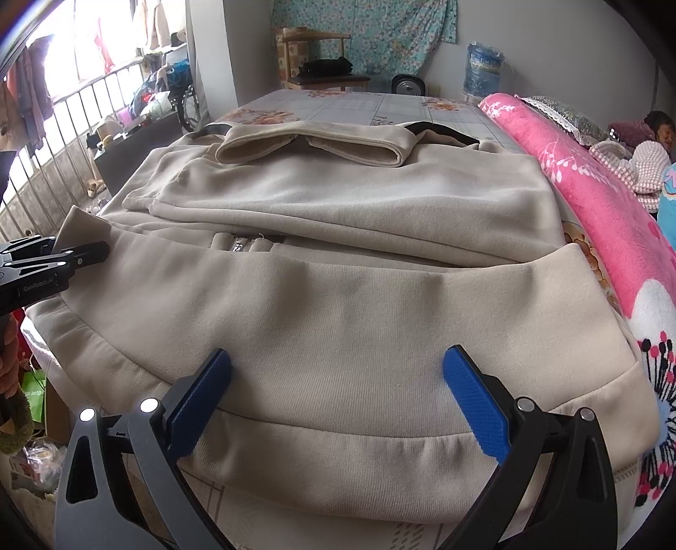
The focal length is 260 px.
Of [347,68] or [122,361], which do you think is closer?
[122,361]

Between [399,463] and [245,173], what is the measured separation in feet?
0.821

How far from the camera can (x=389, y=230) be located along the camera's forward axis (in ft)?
0.483

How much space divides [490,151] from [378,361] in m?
0.279

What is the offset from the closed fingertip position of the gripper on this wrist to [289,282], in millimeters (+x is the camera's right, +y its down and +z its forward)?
(-25, -35, 4)

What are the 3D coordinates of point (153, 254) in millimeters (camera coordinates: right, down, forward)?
(-127, -18, 149)

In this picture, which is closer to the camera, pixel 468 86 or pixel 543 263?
pixel 543 263

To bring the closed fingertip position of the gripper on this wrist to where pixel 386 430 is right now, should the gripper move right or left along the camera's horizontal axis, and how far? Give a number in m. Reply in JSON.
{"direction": "right", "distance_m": 0.020}

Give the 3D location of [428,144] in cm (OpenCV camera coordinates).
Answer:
(9.7, -14.0, 23.0)

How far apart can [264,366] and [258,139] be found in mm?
219

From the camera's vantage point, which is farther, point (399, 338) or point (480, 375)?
point (399, 338)

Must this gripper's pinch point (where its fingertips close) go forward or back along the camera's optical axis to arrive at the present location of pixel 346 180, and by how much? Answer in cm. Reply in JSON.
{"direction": "forward", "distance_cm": 7.8}

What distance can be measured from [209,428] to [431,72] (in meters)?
2.132

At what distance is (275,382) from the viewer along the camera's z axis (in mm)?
104

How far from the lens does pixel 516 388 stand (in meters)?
0.093

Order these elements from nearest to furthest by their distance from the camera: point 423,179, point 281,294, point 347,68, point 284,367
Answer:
point 284,367
point 281,294
point 423,179
point 347,68

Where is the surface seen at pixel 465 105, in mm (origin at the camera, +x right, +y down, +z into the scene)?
(307, -408, 452)

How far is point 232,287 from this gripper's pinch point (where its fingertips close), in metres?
0.066

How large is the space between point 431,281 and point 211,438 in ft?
0.430

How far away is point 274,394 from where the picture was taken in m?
0.100

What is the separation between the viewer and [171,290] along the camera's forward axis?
136mm

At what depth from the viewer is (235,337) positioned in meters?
0.117

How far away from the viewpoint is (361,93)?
0.536 meters

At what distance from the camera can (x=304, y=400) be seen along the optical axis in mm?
100

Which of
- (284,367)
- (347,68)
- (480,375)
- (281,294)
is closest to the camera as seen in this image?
(480,375)

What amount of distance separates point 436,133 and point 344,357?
264 mm

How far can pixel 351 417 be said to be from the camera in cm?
9.5
